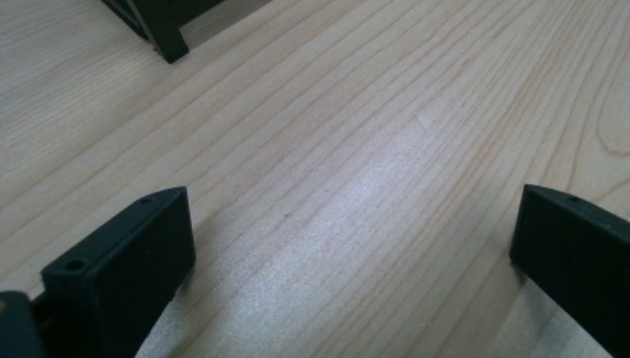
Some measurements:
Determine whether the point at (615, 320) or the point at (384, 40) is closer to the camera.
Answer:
the point at (615, 320)
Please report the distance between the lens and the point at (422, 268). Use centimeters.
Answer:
~13.3 cm
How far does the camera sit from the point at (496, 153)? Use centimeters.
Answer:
~15.8 cm
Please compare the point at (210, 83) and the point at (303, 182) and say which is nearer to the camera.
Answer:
the point at (303, 182)
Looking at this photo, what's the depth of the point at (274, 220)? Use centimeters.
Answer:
~14.5 cm
